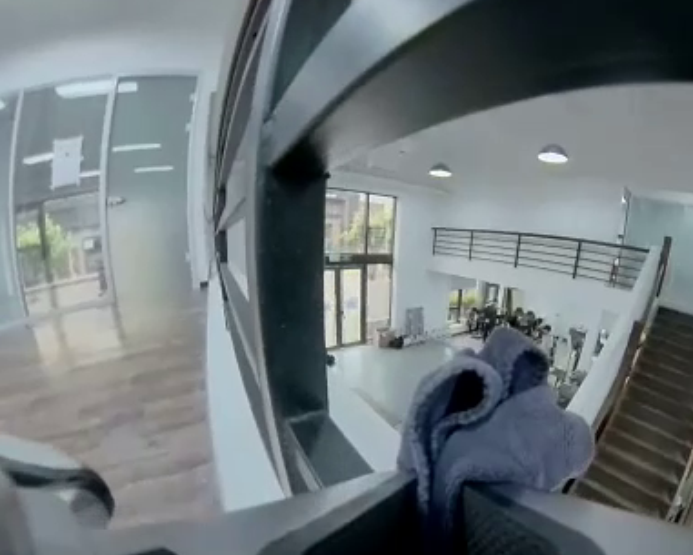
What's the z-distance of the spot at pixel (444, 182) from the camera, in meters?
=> 8.140m
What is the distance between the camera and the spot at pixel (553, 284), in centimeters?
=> 510.6cm
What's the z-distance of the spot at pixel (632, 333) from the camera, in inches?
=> 89.6in
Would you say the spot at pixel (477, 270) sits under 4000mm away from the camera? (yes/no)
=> No
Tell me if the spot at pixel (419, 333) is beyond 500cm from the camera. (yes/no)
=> Yes
